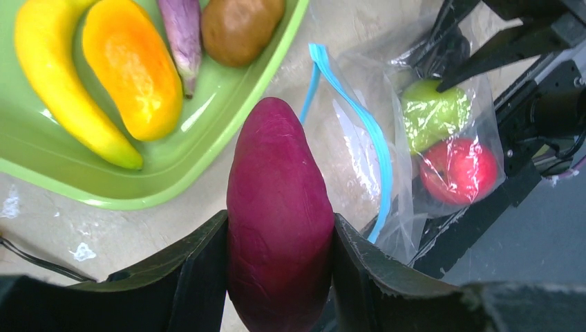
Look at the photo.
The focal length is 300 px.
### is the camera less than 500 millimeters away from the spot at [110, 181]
Yes

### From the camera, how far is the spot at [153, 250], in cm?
29 centimeters

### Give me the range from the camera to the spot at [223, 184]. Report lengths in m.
0.31 meters

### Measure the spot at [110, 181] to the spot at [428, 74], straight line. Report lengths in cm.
32 centimeters

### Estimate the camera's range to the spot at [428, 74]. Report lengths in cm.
32 centimeters

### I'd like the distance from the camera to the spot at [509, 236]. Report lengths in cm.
42 centimeters

